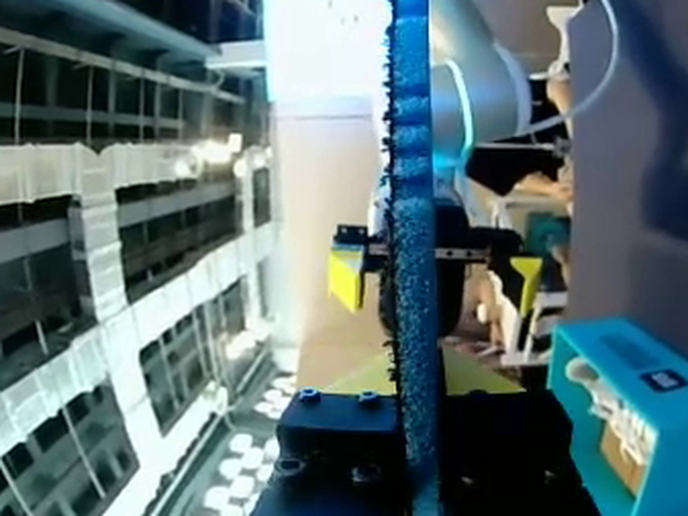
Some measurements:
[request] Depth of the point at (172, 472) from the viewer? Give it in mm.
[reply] 5512 millimetres
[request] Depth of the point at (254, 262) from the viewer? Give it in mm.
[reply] 7330 millimetres
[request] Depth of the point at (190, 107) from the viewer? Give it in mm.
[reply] 6327 millimetres
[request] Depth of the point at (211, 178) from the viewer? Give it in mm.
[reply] 6779 millimetres
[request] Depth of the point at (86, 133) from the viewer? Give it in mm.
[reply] 4572 millimetres
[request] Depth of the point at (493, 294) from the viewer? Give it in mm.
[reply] 2040 millimetres
